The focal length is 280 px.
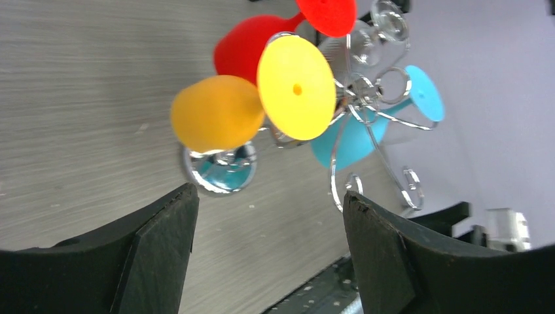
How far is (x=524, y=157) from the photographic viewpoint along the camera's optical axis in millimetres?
663

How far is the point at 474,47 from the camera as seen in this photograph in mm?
681

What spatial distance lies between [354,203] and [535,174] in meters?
0.777

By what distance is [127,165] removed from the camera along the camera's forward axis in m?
0.435

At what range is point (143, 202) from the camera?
439mm

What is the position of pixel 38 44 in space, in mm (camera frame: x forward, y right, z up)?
(397, -338, 160)

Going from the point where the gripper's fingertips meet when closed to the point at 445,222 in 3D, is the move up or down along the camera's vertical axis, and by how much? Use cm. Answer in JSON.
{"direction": "down", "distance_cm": 7.3}

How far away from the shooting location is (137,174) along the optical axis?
442mm

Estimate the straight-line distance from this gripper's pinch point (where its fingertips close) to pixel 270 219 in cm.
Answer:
44.0

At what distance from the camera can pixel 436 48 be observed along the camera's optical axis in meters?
0.743

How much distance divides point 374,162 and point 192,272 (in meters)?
0.595

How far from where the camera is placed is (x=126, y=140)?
0.441 meters

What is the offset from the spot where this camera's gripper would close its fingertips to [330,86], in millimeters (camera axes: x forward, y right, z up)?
(77, 45, 76)

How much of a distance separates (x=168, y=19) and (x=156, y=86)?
0.140m

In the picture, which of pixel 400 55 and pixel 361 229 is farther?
pixel 400 55

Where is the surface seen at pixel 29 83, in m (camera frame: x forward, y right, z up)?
(0.382, -0.338, 0.101)

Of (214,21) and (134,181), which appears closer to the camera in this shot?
(134,181)

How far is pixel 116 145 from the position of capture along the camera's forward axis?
432mm

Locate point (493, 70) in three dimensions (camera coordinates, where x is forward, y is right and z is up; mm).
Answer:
(667, 514, 207)

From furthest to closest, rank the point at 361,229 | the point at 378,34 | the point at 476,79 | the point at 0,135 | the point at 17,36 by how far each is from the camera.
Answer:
the point at 476,79 > the point at 17,36 > the point at 0,135 > the point at 378,34 > the point at 361,229

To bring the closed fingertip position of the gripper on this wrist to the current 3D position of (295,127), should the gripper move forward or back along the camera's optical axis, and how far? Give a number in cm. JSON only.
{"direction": "forward", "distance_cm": 5.2}

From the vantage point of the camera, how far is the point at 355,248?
0.410ft

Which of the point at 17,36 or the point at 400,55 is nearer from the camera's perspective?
the point at 400,55

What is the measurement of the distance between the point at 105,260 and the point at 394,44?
0.347 m

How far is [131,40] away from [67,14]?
0.297 ft

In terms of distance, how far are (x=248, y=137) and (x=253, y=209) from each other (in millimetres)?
302

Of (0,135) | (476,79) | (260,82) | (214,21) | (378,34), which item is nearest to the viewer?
(260,82)
